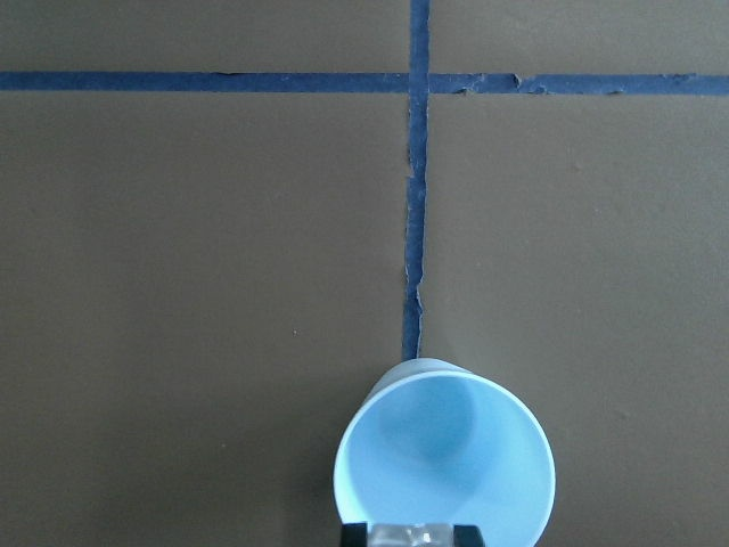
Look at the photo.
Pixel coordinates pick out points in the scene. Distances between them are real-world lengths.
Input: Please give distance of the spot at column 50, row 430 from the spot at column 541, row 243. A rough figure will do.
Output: 11 in
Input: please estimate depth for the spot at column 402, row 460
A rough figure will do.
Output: 10 in
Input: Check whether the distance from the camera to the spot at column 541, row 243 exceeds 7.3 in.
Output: yes
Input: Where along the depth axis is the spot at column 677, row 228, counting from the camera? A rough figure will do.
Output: 10 in
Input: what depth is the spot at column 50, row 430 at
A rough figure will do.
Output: 11 in
